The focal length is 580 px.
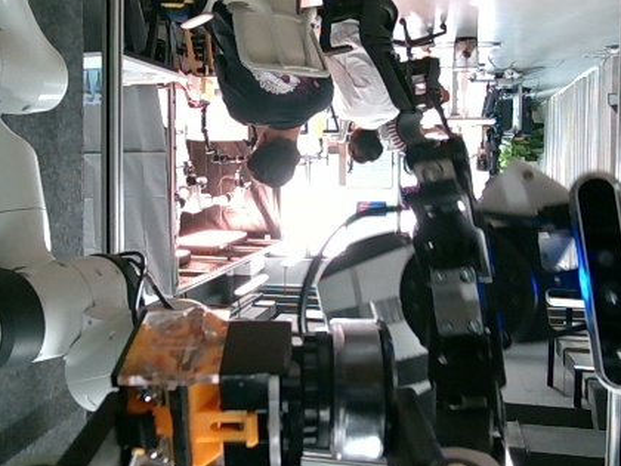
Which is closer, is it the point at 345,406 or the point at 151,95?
the point at 345,406

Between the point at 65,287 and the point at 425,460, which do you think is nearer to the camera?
the point at 425,460

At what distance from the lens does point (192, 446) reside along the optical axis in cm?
13.5

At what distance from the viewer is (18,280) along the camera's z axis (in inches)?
21.89

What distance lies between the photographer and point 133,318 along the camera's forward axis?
0.63 meters

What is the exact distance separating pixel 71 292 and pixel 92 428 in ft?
1.61

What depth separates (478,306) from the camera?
1.124ft

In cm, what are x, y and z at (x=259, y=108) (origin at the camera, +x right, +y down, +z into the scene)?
(-19.5, -47.5, 215.9)

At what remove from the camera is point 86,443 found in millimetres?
129

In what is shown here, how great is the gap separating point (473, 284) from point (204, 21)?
6.778ft

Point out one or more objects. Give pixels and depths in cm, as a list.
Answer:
- switch (210, 406): 13.7 cm

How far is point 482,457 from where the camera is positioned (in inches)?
8.90

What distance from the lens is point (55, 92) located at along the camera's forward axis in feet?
2.54

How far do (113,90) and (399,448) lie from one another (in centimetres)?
134.1

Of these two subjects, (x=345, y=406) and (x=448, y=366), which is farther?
(x=448, y=366)

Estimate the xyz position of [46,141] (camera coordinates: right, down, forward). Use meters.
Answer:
(-0.597, -0.208, 1.269)

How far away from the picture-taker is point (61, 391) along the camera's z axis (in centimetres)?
135.8

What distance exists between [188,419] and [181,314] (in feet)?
0.10
